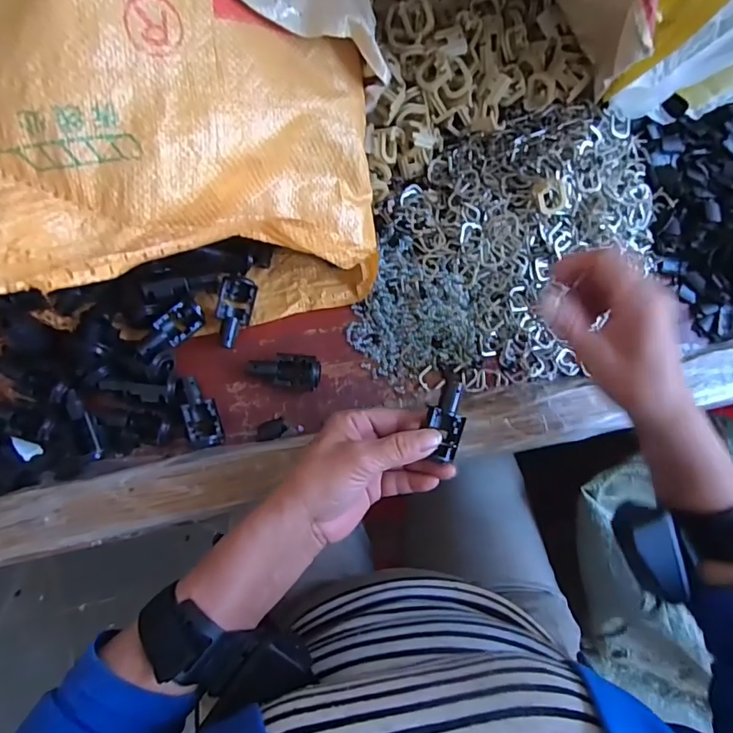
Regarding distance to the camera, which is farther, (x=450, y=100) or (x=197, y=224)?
(x=450, y=100)

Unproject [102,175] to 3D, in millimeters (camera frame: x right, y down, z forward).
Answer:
(-137, -99, 267)

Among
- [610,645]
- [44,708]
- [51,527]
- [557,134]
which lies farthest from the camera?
[610,645]

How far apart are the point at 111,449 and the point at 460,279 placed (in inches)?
11.27

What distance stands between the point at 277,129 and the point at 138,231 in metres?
0.10

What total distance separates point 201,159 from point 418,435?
7.88 inches

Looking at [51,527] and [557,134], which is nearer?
[51,527]

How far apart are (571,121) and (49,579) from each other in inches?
48.13

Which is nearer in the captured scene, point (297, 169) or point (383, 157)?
point (297, 169)

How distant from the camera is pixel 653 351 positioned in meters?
0.28

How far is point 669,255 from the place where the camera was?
0.41 metres

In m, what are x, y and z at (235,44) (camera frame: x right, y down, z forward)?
(-0.073, -0.179, 0.287)

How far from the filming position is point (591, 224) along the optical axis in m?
0.38

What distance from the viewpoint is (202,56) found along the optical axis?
0.28 m

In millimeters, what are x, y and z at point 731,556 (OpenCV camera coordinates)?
(223, 116, 295)

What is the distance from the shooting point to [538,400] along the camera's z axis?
0.39 metres

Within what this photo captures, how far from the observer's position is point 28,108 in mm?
247

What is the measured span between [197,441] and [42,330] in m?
0.14

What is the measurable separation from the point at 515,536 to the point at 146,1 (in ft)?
1.61

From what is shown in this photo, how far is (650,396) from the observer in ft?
0.94

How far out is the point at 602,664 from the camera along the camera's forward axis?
1.734 ft

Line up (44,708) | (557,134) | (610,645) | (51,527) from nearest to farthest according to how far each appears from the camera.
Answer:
1. (44,708)
2. (51,527)
3. (557,134)
4. (610,645)

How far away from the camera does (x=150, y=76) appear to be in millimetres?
266
